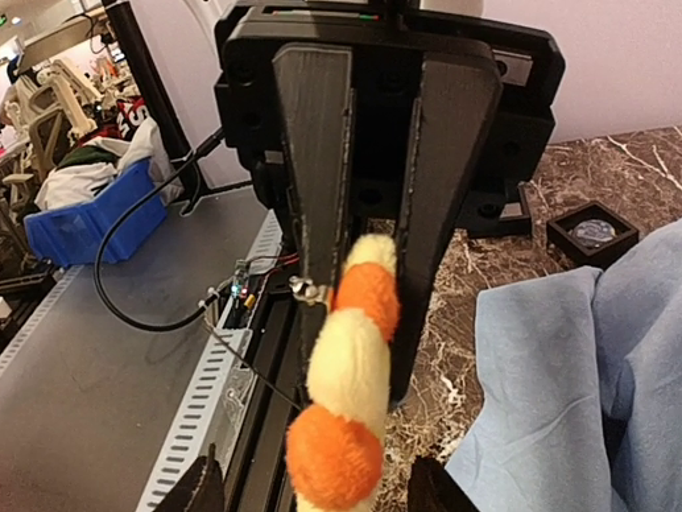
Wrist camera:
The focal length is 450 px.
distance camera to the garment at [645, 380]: 186 mm.
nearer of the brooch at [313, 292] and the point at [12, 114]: The brooch at [313, 292].
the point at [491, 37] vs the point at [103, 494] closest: The point at [491, 37].
